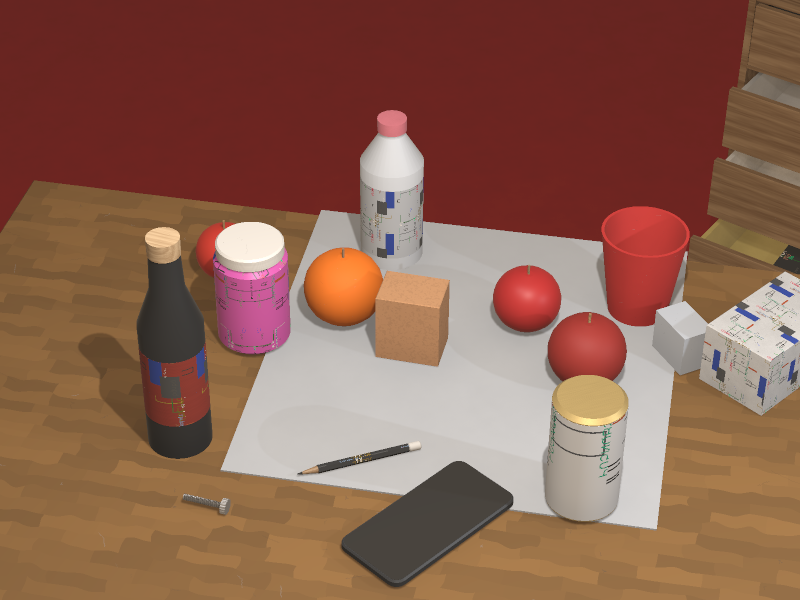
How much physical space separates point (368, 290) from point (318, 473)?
0.217 meters

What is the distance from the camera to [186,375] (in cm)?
164.8

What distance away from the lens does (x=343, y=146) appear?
12.490 ft

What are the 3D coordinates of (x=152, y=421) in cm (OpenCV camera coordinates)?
(-22.6, 11.1, 168.9)

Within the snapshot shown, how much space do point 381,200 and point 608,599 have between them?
51.1 cm

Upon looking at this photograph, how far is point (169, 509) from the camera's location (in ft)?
5.424

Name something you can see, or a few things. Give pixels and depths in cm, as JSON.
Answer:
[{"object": "cup", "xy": [640, 274], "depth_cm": 180.8}, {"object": "pencil", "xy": [363, 458], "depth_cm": 169.5}]

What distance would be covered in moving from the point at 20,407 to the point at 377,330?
35.0cm

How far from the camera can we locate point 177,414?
1672 millimetres

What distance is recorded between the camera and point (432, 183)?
3.702 metres

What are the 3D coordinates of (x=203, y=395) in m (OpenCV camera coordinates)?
(-0.179, 0.087, 1.679)

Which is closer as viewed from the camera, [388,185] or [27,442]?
[27,442]

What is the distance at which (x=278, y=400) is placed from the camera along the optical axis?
1.768 meters

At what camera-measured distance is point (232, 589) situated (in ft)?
5.174

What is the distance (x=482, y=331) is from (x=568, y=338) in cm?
13.2

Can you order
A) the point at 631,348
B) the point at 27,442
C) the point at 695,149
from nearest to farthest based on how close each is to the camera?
the point at 27,442 < the point at 631,348 < the point at 695,149

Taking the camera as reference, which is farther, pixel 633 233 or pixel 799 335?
pixel 633 233

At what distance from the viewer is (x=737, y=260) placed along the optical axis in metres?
3.099
